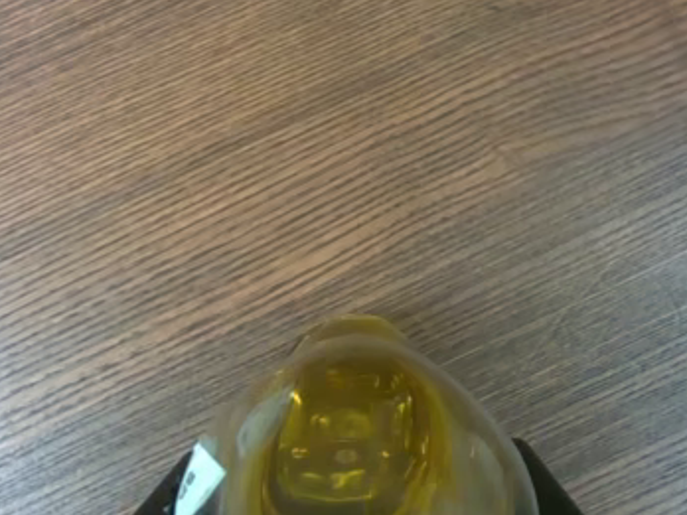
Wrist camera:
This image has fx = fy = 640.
From the camera, how far is pixel [514, 425]?
(A) 193 mm (B) 132 mm
A
How far would I have to move to get from pixel [235, 68] to pixel [514, 425] in a straight line?
(A) 145 mm (B) 72 mm
A
How far does the camera sit from pixel [403, 229]?
(A) 397 mm (B) 776 mm (C) 1517 mm (D) 203 mm
D
